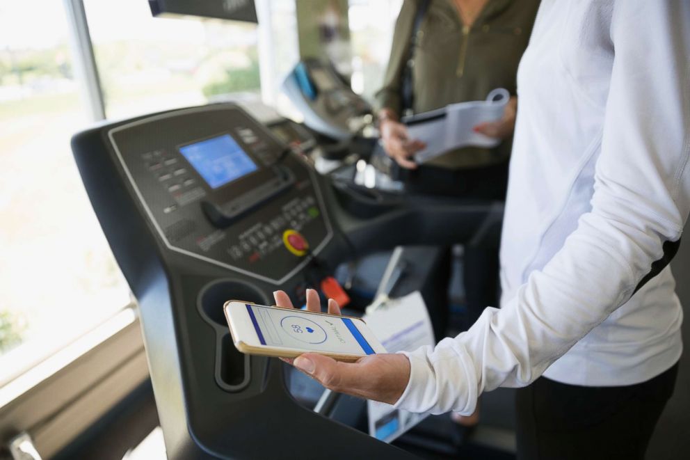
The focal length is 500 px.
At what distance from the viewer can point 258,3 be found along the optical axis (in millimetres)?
2717

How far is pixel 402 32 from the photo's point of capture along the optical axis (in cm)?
149

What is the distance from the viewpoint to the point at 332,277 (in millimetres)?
1045

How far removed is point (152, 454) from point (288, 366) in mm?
510

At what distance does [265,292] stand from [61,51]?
44.0 inches

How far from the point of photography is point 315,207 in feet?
3.65

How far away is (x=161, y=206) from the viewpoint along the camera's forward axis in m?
0.83

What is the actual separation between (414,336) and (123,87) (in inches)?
55.6

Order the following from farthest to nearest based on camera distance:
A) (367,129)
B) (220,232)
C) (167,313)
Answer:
(367,129)
(220,232)
(167,313)

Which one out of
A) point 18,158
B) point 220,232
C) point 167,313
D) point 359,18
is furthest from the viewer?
point 359,18

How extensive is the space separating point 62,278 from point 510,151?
1470mm

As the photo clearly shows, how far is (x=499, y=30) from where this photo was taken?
1.38 m

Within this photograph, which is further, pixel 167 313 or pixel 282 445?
pixel 167 313

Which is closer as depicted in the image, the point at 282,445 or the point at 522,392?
the point at 282,445

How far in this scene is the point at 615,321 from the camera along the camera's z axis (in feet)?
2.30

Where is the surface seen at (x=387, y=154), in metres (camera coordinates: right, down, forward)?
(0.14, -0.24, 1.57)

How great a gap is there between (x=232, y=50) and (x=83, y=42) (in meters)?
1.37

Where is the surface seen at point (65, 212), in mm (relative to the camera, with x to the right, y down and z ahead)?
(-918, -57, 1633)

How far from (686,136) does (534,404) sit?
1.55ft

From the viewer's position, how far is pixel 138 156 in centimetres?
87

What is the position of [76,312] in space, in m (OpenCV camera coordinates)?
(-0.79, 0.24, 1.46)

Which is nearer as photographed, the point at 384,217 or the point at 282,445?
the point at 282,445

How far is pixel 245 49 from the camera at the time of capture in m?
2.82
